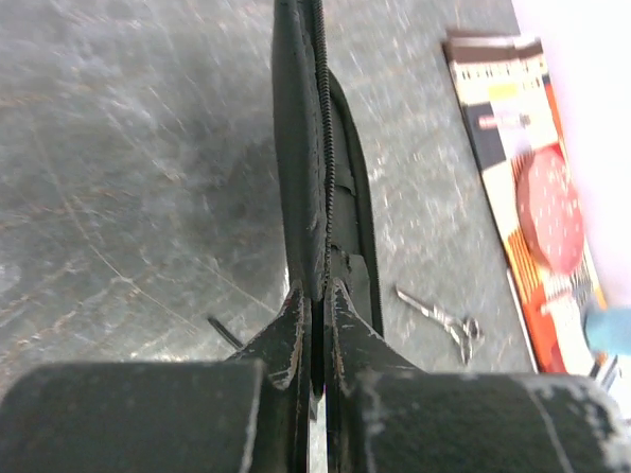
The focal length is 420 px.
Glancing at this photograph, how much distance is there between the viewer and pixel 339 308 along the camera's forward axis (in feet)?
0.381

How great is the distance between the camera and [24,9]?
24.1cm

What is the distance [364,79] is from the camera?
42.1cm

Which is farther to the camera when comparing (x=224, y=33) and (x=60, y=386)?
(x=224, y=33)

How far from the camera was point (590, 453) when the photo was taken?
29 millimetres

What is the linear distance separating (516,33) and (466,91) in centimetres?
25.8

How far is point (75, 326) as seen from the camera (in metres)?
0.234

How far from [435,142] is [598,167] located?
0.420 metres

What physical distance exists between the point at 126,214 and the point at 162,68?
0.352 feet

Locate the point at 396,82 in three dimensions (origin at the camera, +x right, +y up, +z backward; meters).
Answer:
(0.089, 0.170, -0.454)

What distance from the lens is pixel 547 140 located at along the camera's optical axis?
68.6 centimetres

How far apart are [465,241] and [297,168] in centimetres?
40.4

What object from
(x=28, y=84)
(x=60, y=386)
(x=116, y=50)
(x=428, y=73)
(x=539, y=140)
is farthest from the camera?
(x=539, y=140)

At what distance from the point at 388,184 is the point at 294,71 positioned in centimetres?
28.9

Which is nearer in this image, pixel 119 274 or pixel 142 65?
pixel 119 274

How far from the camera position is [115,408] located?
32 mm

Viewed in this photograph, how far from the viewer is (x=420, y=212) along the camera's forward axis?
1.472 ft

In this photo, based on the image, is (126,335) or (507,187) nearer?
(126,335)

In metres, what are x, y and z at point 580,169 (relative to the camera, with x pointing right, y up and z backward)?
(0.478, 0.122, -0.731)

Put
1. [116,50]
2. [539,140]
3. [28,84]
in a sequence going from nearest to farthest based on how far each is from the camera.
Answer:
[28,84], [116,50], [539,140]

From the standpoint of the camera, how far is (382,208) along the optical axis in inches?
16.14

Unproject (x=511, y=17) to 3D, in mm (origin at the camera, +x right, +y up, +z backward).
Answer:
(332, 371, -690)

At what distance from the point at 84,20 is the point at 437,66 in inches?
15.69
